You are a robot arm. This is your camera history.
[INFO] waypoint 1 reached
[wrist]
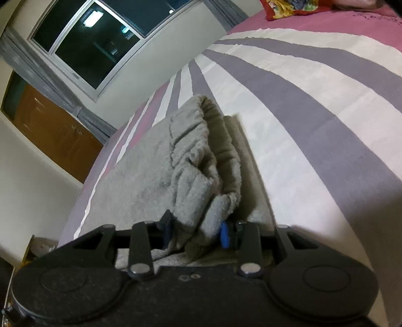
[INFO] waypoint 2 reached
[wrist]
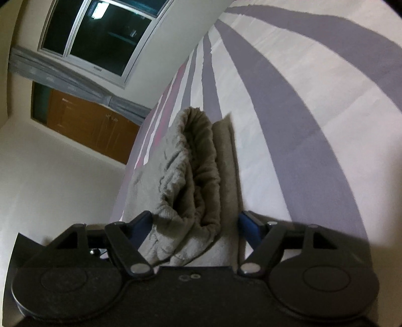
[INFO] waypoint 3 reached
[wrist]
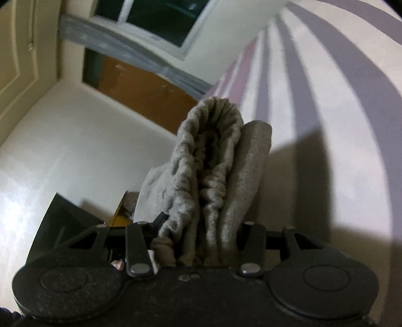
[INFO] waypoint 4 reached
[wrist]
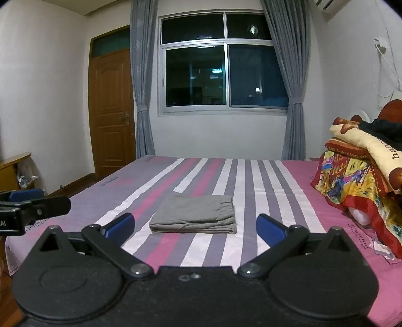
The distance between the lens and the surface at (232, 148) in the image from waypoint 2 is 0.19 m.
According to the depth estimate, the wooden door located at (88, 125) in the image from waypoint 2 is 2.33 m from the camera.
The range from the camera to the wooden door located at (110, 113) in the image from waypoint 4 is 2.47 m.
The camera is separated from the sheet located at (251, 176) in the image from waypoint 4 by 1.16 m.
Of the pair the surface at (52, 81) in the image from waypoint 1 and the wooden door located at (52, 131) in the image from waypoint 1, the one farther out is the wooden door located at (52, 131) in the image from waypoint 1.
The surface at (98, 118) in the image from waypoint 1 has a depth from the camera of 1.95 m.
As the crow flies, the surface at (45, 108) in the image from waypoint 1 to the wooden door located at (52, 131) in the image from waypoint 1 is 0.35 m.
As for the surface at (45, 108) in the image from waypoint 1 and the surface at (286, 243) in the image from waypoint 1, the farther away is the surface at (45, 108) in the image from waypoint 1.
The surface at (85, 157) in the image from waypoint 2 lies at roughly 2.63 m from the camera.
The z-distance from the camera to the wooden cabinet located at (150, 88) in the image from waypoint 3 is 2.34 m.
